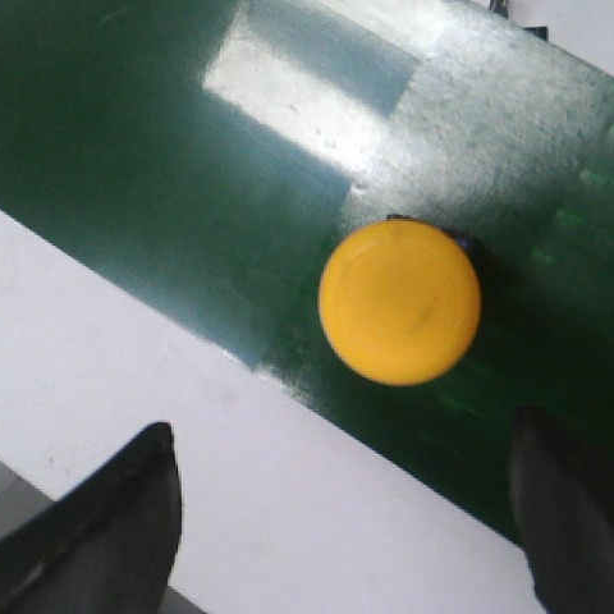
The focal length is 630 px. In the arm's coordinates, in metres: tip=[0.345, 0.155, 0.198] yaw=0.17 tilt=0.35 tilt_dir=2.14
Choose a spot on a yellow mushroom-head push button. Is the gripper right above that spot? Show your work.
Yellow mushroom-head push button: pixel (399, 293)
Where the gripper would land: (394, 370)
Gap right in the picture ≈ 0.007 m
Gap up in the picture ≈ 0.031 m
Picture right, in the arm's axes = (cos(yaw), sin(yaw)) = (cos(0.17), sin(0.17)) = (0.986, 0.169)
Picture up, in the arm's axes = (-sin(yaw), cos(yaw)) = (-0.169, 0.986)
Move = gap right × picture right + gap up × picture up = 0.007 × (0.986, 0.169) + 0.031 × (-0.169, 0.986) = (0.002, 0.032) m
Target = tip + move = (0.345, 0.155) + (0.002, 0.032) = (0.347, 0.187) m
Length of the move = √(0.002² + 0.032²) = 0.032 m
Lined up (within 0.02 m)? 0.032 ≥ 0.02, so no
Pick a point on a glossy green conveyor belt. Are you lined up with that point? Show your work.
Glossy green conveyor belt: pixel (99, 118)
Where the gripper would land: (394, 370)
Gap right in the picture ≈ -0.108 m
Gap up in the picture ≈ 0.096 m
Picture right, in the arm's axes = (cos(yaw), sin(yaw)) = (cos(0.17), sin(0.17)) = (0.986, 0.169)
Picture up, in the arm's axes = (-sin(yaw), cos(yaw)) = (-0.169, 0.986)
Move = gap right × picture right + gap up × picture up = -0.108 × (0.986, 0.169) + 0.096 × (-0.169, 0.986) = (-0.123, 0.076) m
Target = tip + move = (0.345, 0.155) + (-0.123, 0.076) = (0.222, 0.231) m
Length of the move = √((-0.123)² + 0.076²) = 0.145 m
Lined up (within 0.02 m)? 0.145 ≥ 0.02, so no
